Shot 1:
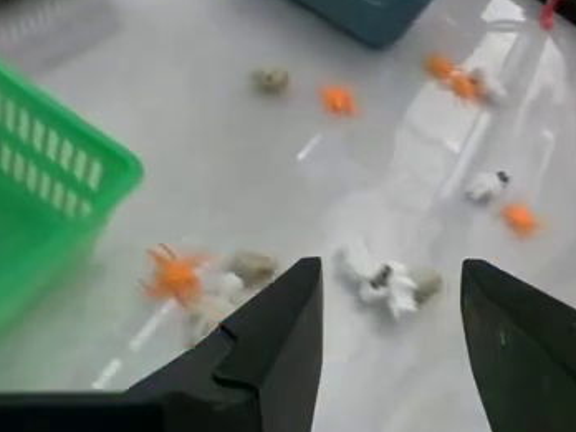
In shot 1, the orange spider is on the left.
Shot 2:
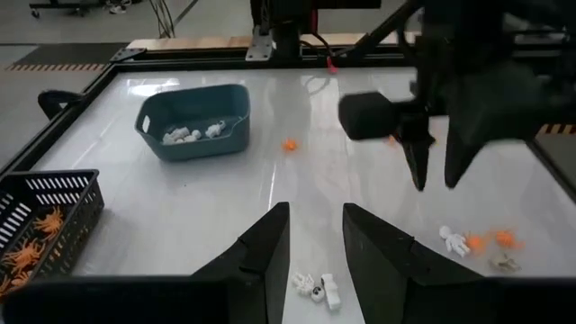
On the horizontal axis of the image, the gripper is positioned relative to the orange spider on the right.
